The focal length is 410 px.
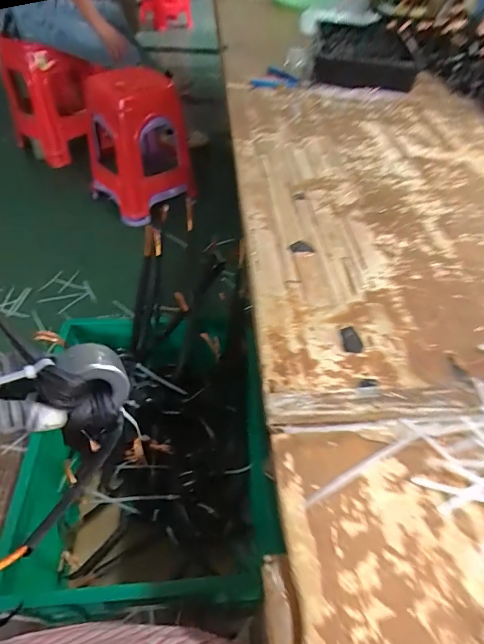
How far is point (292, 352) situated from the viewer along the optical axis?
15.82 inches

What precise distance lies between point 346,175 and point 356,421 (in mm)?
447

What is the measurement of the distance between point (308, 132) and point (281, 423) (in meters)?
0.636

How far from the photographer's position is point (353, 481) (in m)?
0.327

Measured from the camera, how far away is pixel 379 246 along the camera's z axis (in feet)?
1.762

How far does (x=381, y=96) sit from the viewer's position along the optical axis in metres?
0.914

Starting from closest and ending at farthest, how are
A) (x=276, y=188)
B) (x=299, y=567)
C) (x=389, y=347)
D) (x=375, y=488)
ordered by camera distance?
1. (x=299, y=567)
2. (x=375, y=488)
3. (x=389, y=347)
4. (x=276, y=188)

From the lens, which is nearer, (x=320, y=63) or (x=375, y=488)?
(x=375, y=488)

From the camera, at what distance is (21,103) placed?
1866 millimetres

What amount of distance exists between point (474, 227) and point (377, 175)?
0.572 feet

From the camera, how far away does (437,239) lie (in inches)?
21.74

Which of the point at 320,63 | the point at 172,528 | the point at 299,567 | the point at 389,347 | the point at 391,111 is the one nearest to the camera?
the point at 299,567

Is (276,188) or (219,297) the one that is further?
(219,297)

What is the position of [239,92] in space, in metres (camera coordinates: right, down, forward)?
(-0.006, -0.504, 0.896)

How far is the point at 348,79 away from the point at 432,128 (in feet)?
0.874

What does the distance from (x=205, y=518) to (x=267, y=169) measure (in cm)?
62.8

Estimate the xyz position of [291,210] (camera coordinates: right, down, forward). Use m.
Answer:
(0.070, -0.158, 0.577)

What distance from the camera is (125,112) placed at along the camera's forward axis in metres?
1.501

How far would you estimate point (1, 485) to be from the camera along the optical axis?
2.807 ft

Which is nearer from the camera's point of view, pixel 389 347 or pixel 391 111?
pixel 389 347

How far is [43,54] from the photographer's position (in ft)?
5.474

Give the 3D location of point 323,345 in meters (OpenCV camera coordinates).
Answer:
(0.083, 0.024, 0.412)

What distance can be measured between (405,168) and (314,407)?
1.710 feet
